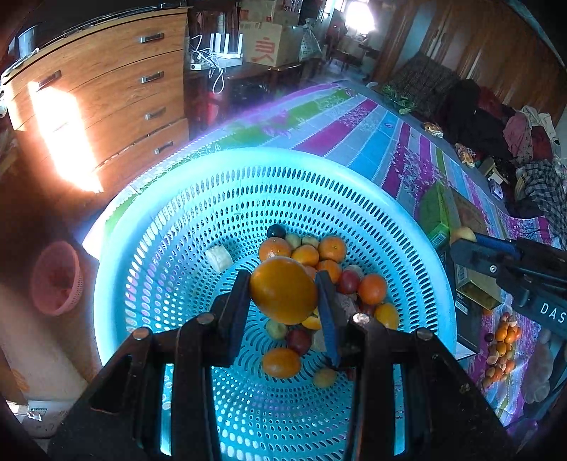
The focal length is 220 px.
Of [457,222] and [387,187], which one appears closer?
[457,222]

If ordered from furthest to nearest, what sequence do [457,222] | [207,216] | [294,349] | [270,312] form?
[457,222], [207,216], [294,349], [270,312]

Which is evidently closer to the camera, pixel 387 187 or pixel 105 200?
pixel 387 187

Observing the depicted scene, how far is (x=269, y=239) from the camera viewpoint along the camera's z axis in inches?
10.55

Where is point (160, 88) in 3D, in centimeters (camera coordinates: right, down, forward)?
(-50.5, -59.2, 69.0)

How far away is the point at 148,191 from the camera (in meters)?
0.16

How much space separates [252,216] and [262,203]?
0.071 feet

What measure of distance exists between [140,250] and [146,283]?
1.18 inches

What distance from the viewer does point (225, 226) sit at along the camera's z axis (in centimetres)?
25.9

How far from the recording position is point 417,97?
1.31 m

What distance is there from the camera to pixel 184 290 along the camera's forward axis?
0.716 feet

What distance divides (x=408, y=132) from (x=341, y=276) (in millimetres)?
802

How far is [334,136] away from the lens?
1.690ft

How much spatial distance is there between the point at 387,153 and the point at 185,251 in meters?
0.58

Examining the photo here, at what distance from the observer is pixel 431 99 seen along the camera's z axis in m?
1.24

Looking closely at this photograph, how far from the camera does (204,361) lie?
5.4cm

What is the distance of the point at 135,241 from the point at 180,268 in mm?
81

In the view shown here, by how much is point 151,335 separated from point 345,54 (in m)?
4.92

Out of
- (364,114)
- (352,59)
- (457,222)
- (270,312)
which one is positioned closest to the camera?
(270,312)

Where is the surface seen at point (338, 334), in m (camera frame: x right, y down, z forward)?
(0.020, 0.036, 0.066)

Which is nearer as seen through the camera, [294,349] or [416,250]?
[294,349]

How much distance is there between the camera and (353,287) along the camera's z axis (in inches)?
9.67

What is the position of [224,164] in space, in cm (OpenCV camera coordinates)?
(-5.7, -6.6, 21.7)
